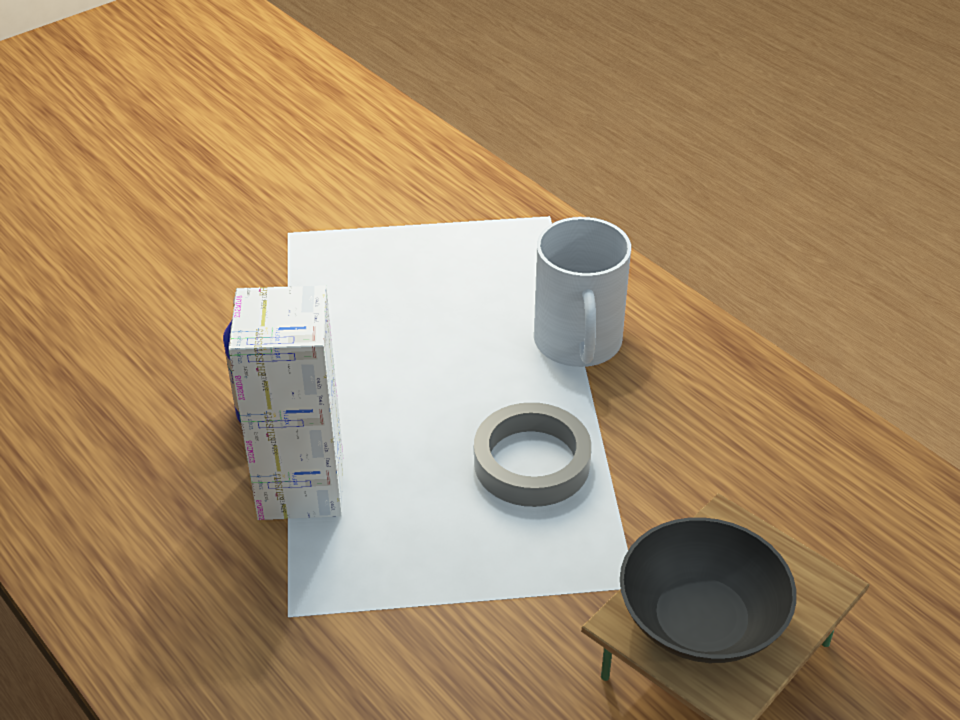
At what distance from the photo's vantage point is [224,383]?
127.0cm

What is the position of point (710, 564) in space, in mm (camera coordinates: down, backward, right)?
(152, -1013, 171)

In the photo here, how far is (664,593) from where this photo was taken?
3.283 feet

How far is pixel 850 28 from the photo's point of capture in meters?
3.054

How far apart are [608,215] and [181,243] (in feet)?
4.129

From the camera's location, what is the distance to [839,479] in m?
1.182

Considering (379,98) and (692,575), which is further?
(379,98)

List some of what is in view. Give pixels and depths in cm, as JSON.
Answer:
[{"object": "bowl", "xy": [707, 589], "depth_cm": 100.4}]

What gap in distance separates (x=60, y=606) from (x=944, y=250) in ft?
6.098

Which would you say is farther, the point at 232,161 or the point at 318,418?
the point at 232,161

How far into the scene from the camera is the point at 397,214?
1461 millimetres

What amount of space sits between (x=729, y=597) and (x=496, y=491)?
0.243 metres

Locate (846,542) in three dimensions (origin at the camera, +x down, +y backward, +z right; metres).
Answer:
(0.151, -1.131, 0.304)

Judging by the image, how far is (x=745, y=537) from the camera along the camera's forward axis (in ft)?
3.285

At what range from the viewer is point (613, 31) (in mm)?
3044

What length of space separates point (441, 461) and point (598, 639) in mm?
273

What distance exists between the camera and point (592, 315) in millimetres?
1206

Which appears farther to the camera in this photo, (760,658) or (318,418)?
(318,418)
